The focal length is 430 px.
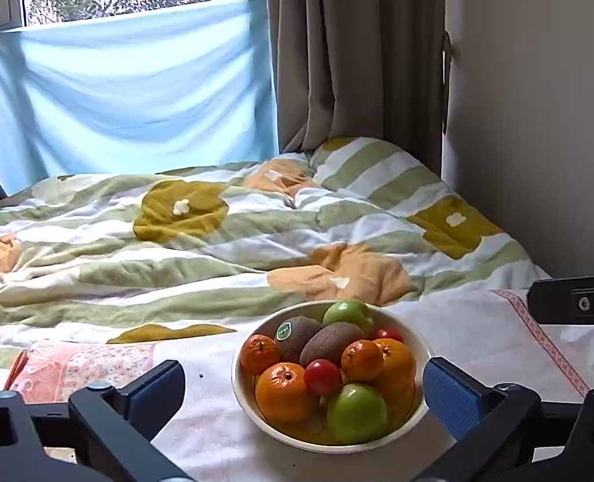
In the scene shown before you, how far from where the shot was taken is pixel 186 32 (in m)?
1.38

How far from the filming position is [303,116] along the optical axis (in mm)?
1393

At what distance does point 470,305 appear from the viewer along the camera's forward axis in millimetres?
515

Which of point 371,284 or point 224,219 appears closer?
point 371,284

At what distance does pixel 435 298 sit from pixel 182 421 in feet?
1.12

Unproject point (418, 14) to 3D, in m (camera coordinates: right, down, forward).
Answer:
(0.414, -0.794, 1.311)

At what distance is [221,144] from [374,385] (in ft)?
4.48

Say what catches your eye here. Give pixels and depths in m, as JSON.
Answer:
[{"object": "white bowl", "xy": [247, 407], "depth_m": 0.351}]

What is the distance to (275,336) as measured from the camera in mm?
431

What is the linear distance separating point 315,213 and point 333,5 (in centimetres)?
66.2

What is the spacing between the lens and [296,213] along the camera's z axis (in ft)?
3.31

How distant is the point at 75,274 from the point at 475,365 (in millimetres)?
815

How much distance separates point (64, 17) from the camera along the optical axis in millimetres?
1249

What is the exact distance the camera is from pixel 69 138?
1434 mm

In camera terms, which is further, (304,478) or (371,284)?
(371,284)

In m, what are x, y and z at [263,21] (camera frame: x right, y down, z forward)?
(-0.123, -0.792, 1.403)

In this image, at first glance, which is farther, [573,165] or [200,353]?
[573,165]

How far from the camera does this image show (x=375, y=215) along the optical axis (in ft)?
3.32
